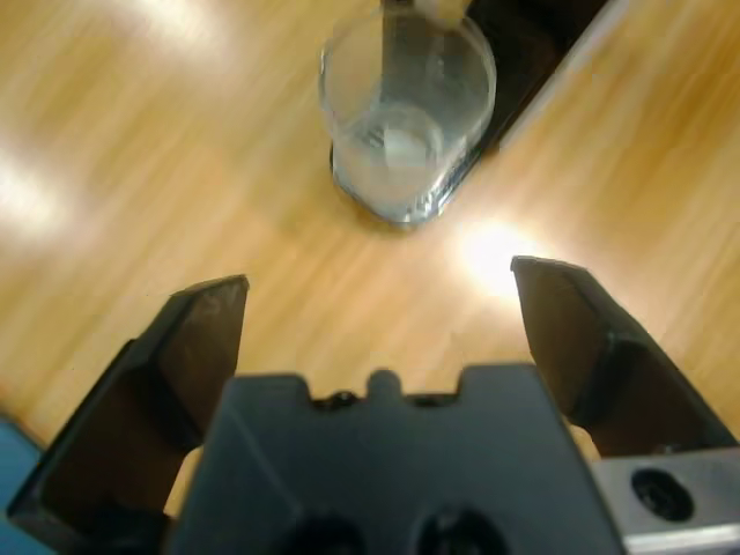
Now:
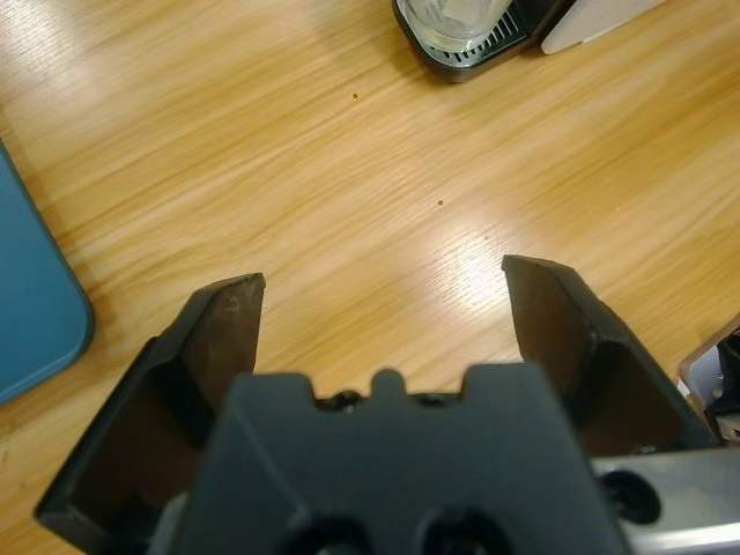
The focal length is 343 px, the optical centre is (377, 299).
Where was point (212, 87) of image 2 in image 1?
hidden
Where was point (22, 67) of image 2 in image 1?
[27, 373]
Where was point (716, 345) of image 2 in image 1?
out of view
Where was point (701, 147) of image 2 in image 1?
[708, 158]
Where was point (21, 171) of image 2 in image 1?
hidden
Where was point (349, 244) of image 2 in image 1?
hidden
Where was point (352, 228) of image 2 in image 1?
hidden
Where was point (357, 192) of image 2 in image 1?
[372, 364]
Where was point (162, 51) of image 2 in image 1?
[146, 310]
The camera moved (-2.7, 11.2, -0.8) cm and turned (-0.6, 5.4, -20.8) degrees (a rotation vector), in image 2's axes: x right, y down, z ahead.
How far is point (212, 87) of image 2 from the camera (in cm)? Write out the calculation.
Same point in image 1: hidden, so can't triangulate
Depth by eye ≈ 23.5 cm
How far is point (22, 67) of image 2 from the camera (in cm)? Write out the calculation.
Same point in image 1: (27, 373)
Lens distortion: too large to triangulate
Depth by eye ≈ 21.7 cm
